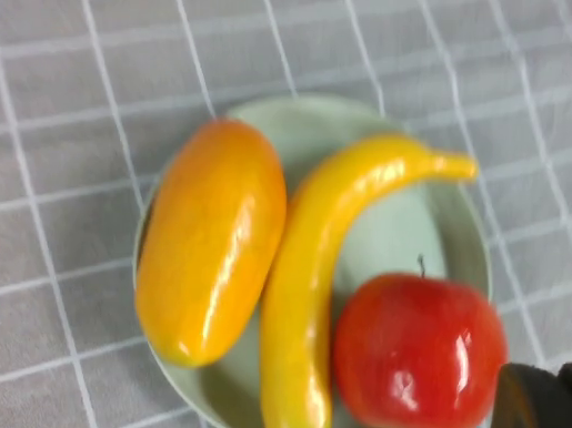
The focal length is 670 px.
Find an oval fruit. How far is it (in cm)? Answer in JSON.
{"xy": [216, 224], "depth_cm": 30.0}
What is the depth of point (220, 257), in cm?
29.9
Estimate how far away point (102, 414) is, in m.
0.339
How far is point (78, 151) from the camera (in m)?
0.362
